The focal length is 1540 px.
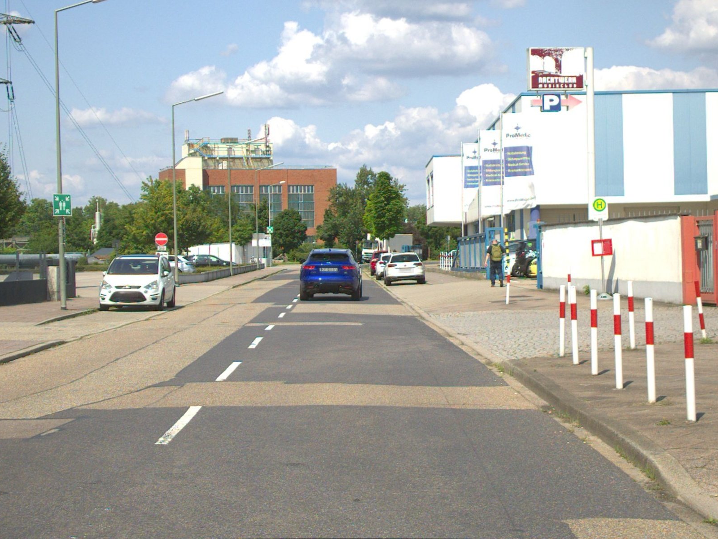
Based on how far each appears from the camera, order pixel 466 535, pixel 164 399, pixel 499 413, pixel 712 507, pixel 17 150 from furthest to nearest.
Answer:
pixel 17 150
pixel 164 399
pixel 499 413
pixel 712 507
pixel 466 535

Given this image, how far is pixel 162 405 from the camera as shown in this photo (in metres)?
16.8

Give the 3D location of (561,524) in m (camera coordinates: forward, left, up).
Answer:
(9.19, -1.21, -1.51)

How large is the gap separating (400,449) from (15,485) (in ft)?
10.9

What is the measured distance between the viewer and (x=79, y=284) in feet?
140

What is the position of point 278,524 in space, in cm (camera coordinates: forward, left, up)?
(906, 48, -149)

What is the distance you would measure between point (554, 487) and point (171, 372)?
1116 cm

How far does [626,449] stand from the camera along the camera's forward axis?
466 inches

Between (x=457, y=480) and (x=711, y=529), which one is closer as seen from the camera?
(x=711, y=529)

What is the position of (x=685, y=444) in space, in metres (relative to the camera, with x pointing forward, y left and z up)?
(11.88, -2.52, -1.33)

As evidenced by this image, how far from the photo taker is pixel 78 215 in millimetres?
42495

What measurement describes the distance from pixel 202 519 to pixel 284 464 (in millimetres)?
2351

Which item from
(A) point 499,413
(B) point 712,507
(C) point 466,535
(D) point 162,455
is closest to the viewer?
(C) point 466,535

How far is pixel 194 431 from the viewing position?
13.9 metres

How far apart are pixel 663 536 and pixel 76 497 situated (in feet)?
12.5

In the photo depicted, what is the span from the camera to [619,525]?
30.3 ft

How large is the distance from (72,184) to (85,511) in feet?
110

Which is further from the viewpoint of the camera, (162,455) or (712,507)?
(162,455)

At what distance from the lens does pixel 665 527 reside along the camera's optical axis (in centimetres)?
909

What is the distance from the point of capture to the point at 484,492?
1040 centimetres

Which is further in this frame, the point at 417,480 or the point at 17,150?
the point at 17,150

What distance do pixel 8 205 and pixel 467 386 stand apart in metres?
33.8

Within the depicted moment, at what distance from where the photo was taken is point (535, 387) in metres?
17.7
